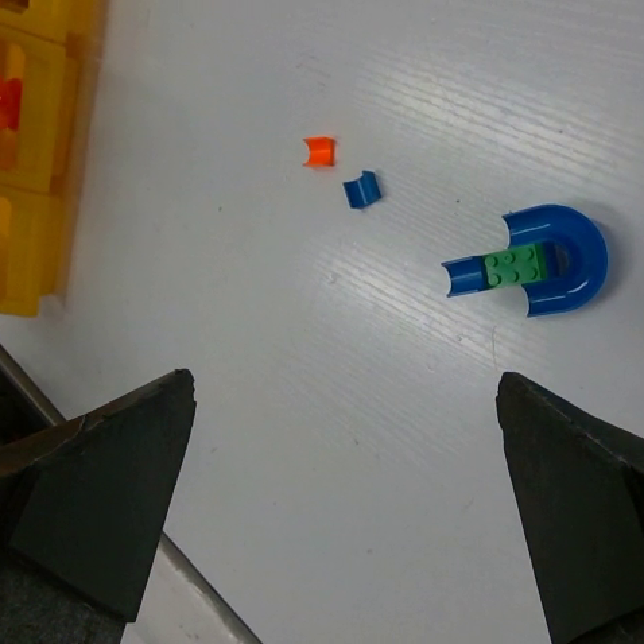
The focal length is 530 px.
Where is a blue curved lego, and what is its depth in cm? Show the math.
Position in the image: (571, 263)
Edge pixels: (548, 205), (574, 309)
Size in the image = sqrt((574 - 548)**2 + (309 - 205)**2) = 107 px
True size ~ 4.7 cm
Depth = focal length * true size / size in the image = 530 * 4.7 / 107 = 23.3 cm
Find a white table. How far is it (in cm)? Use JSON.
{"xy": [325, 402], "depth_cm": 33.1}
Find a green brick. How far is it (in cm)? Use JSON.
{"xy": [513, 267], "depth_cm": 22.4}
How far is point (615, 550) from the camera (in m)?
0.079
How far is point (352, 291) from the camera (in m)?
0.310
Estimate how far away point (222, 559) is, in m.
0.408
